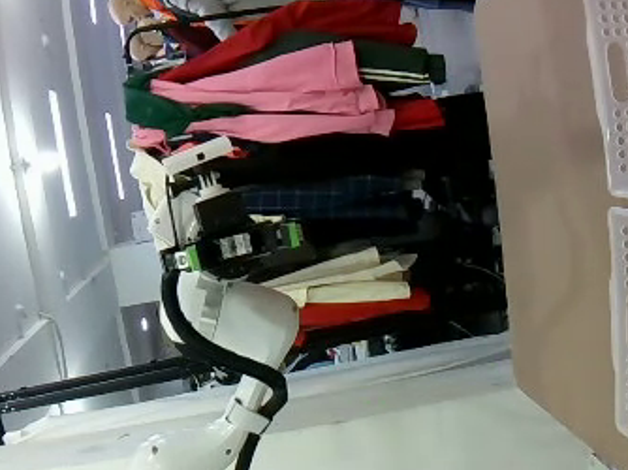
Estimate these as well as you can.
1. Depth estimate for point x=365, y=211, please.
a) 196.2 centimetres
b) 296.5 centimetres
a
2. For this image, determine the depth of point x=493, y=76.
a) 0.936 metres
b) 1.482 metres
a
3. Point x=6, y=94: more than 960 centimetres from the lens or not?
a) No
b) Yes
a
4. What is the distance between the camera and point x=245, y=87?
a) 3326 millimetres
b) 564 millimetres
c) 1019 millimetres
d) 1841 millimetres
d
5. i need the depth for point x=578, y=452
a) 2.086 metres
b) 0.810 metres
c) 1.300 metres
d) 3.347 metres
a
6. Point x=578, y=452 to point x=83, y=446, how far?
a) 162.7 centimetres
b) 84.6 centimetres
a
